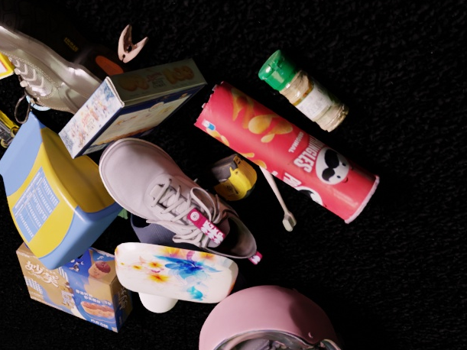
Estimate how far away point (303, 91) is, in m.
0.802
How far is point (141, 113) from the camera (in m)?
0.875
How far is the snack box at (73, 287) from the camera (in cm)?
134.8
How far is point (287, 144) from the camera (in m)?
0.845
